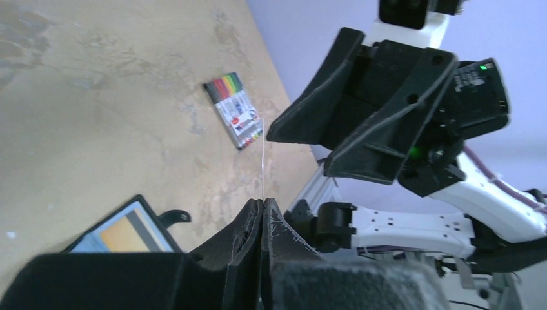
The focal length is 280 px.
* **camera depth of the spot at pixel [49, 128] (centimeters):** 30.2
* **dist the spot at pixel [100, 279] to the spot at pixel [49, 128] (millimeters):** 360
